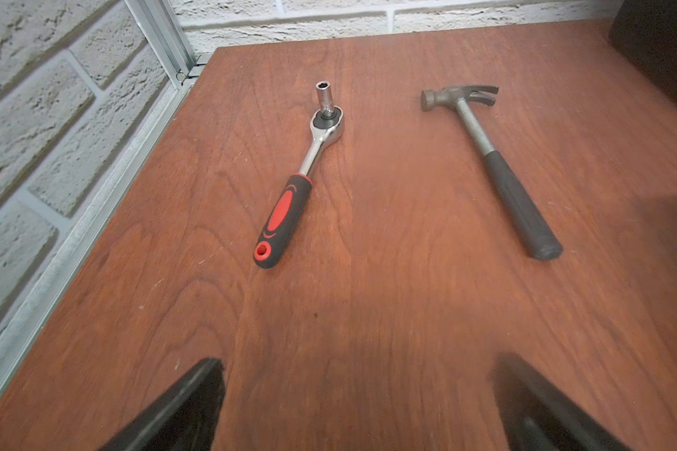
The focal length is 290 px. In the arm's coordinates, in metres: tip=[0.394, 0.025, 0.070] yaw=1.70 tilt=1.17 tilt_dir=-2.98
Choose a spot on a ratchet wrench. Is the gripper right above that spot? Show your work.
Ratchet wrench: pixel (299, 176)
Where the gripper would land: (373, 397)
Offset right in the image: about -0.051 m
Offset up in the image: about 0.129 m
Image right, in the arm's axes = (cos(yaw), sin(yaw)) = (cos(1.70), sin(1.70)) = (-0.129, 0.992)
Image up, in the arm's axes = (-sin(yaw), cos(yaw)) = (-0.992, -0.129)
Move = offset right * image right + offset up * image up = -0.051 * (-0.129, 0.992) + 0.129 * (-0.992, -0.129) = (-0.121, -0.067) m
New position = tip + move = (0.394, 0.025) + (-0.121, -0.067) = (0.273, -0.042) m
Length of the move = sqrt((-0.121)^2 + (-0.067)^2) = 0.138 m
Lined up (within 0.02 m)? 0.138 >= 0.02, so no
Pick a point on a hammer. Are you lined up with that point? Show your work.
Hammer: pixel (490, 163)
Where the gripper would land: (373, 397)
Offset right in the image: about 0.091 m
Offset up in the image: about 0.134 m
Image right, in the arm's axes = (cos(yaw), sin(yaw)) = (cos(1.70), sin(1.70)) = (-0.129, 0.992)
Image up, in the arm's axes = (-sin(yaw), cos(yaw)) = (-0.992, -0.129)
Move = offset right * image right + offset up * image up = 0.091 * (-0.129, 0.992) + 0.134 * (-0.992, -0.129) = (-0.145, 0.073) m
New position = tip + move = (0.394, 0.025) + (-0.145, 0.073) = (0.249, 0.098) m
Length of the move = sqrt((-0.145)^2 + 0.073^2) = 0.162 m
Lined up (within 0.02 m)? 0.162 >= 0.02, so no
